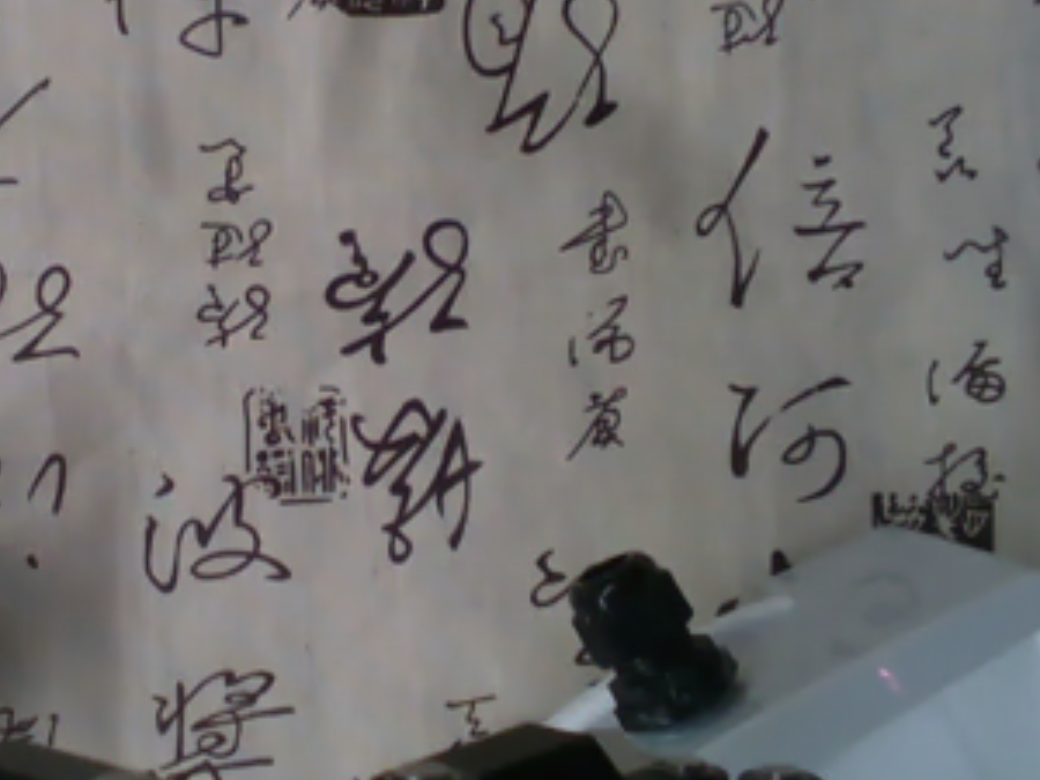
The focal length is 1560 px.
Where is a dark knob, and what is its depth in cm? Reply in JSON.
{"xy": [674, 670], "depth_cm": 34.3}
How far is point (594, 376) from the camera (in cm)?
42.4
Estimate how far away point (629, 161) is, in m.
0.422
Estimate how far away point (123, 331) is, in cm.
41.9
